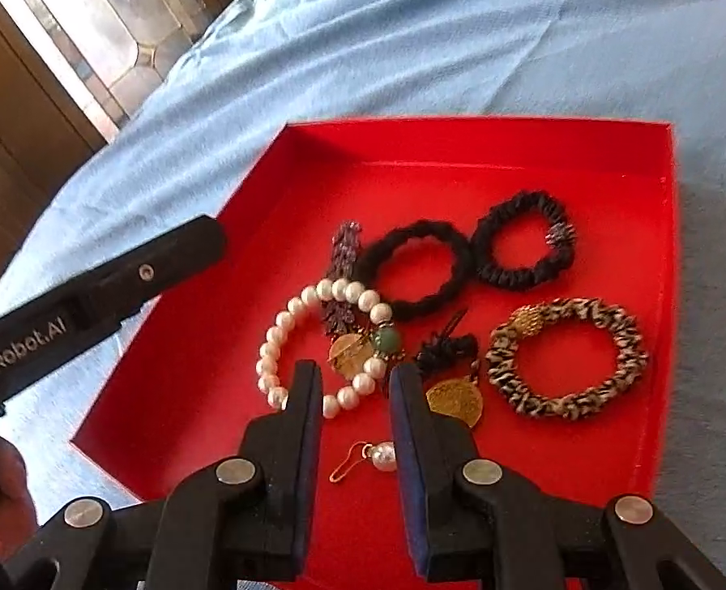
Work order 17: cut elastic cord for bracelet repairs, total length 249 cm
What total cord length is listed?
The listed total length is 249 cm.

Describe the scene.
A shallow, bright box holds a small collection of jewellery and hair accessories, including beaded and stretchy bands and gold-coloured pendants. It rests on a rumpled cloth, with patterned glass set in wood visible in the corner. Dark gripper jaws reach in from the bottom, and a black bar with lettering comes in from the left.

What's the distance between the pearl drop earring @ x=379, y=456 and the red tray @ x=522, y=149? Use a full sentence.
Measured in 3D, the distance from the pearl drop earring @ x=379, y=456 to the red tray @ x=522, y=149 is 172 millimetres.

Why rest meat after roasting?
Resting lets the juices settle back through the meat, so less runs out when you slice it.

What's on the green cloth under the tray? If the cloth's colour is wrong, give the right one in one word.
Blue

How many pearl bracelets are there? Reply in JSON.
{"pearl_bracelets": 1}

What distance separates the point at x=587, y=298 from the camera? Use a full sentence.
The distance between the lens and the point at x=587, y=298 is 193 millimetres.

